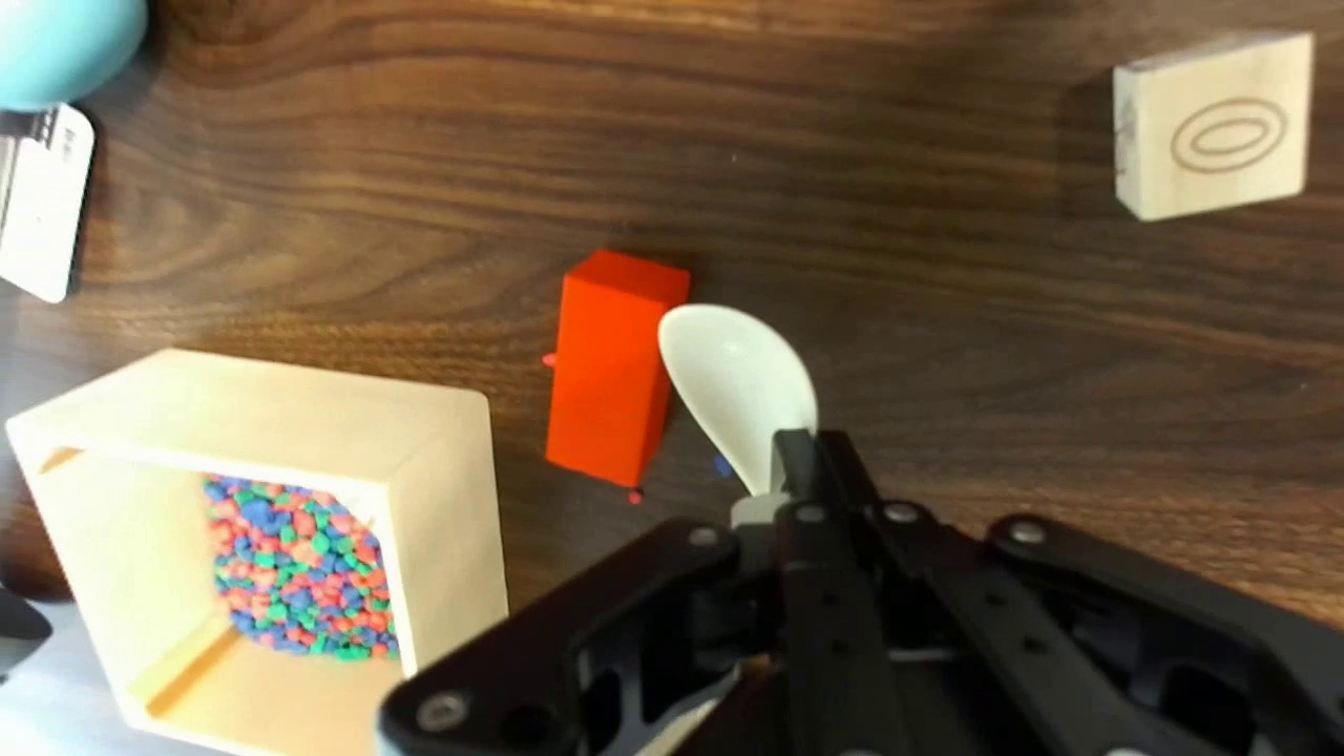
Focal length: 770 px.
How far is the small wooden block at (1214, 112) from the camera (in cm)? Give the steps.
Actual size ≈ 3.4 cm
Edges: (1202, 45), (1231, 207)
Size in the image = sqrt((1231 - 1202)^2 + (207 - 45)^2) = 165 px
Distance = focal length * actual size / size in the image = 770 * 3.4 / 165 = 15.9 cm
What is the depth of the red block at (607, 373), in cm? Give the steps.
Actual size ≈ 6.4 cm
Edges: (584, 474), (635, 257)
Size in the image = sqrt((635 - 584)^2 + (474 - 257)^2) = 223 px
Distance = focal length * actual size / size in the image = 770 * 6.4 / 223 = 22.1 cm
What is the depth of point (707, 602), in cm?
11.8
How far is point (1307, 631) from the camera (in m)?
0.097
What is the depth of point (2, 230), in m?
0.269
